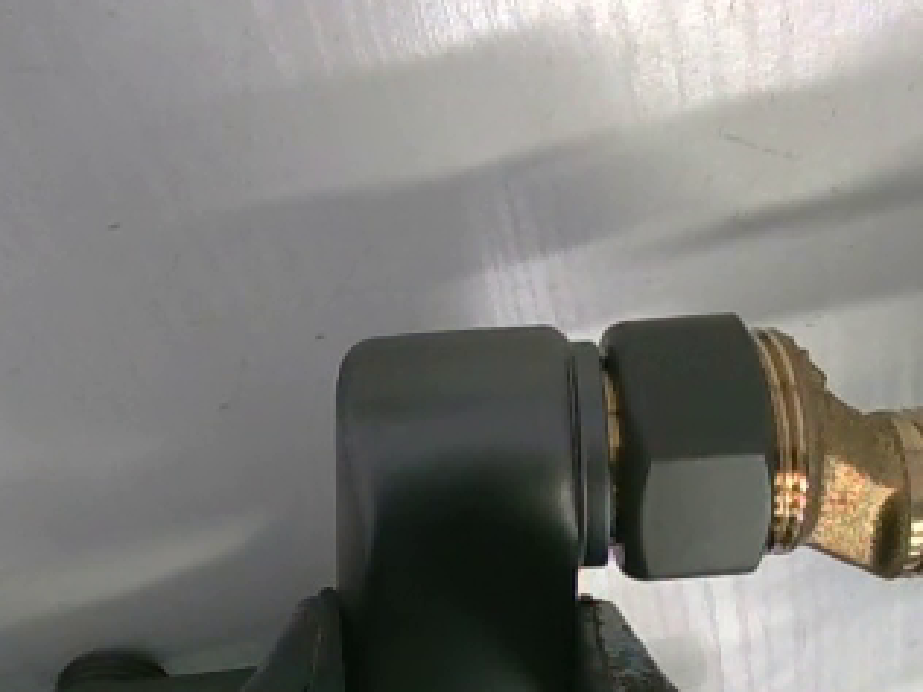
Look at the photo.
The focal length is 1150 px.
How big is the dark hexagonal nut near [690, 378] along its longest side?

It comes to about 0.027 metres.

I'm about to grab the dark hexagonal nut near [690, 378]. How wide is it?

I'd say 0.016 metres.

